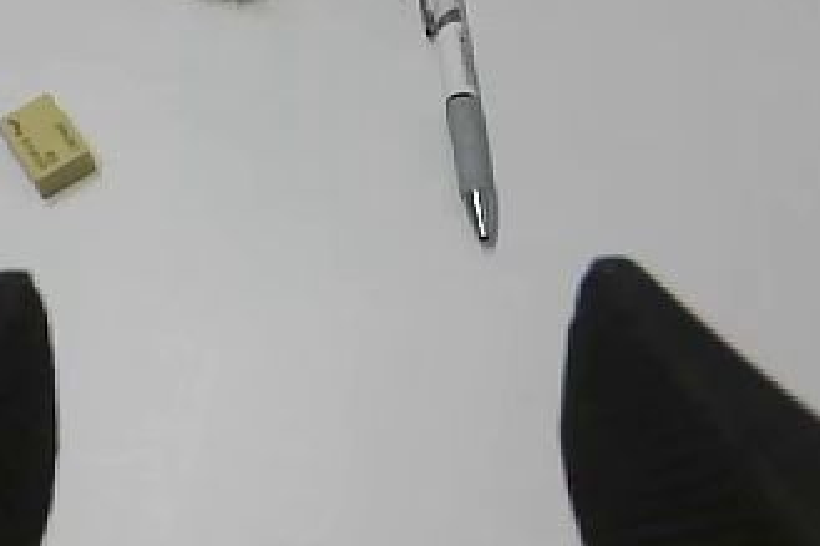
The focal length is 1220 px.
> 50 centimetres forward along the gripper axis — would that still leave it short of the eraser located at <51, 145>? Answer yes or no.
no
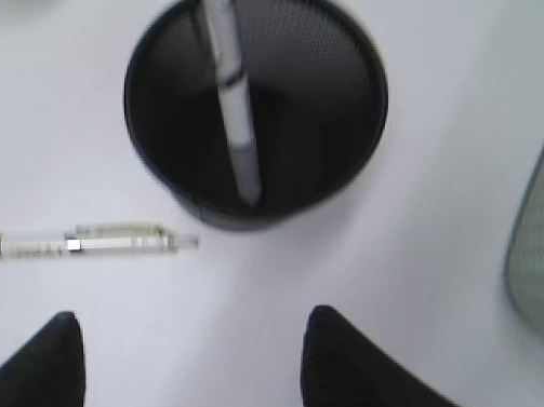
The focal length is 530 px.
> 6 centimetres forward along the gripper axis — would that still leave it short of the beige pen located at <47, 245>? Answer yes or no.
yes
